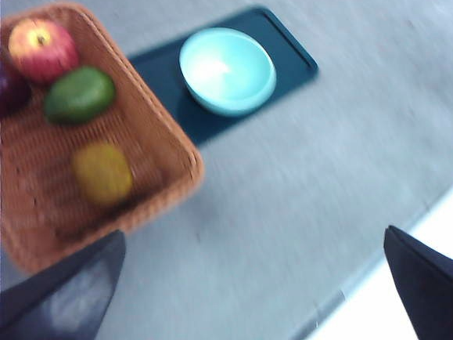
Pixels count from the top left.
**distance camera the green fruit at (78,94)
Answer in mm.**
392 mm.

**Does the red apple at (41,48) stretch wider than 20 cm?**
No.

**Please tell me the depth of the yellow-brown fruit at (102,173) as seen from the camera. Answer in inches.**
14.3 in.

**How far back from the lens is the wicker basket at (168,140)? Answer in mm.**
400 mm.

